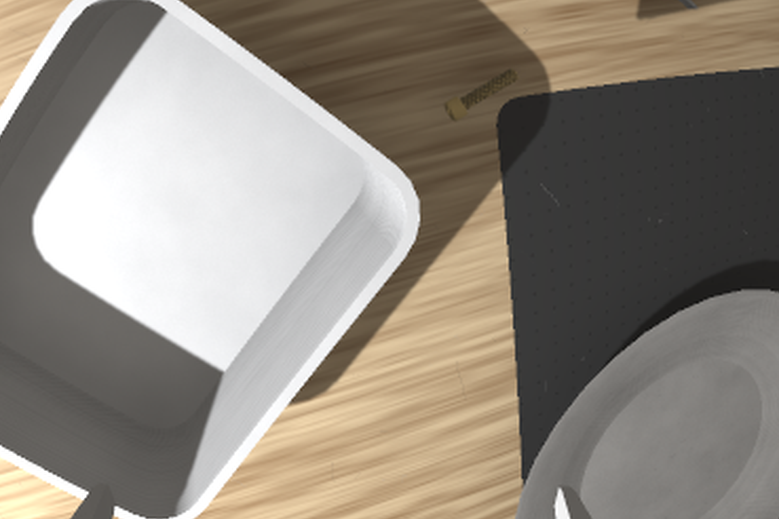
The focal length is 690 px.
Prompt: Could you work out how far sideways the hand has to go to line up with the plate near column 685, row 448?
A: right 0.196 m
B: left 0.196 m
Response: A

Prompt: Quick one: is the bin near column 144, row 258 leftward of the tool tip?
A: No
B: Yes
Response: B

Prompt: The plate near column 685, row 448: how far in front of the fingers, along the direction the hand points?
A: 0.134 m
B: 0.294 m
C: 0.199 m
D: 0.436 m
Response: C

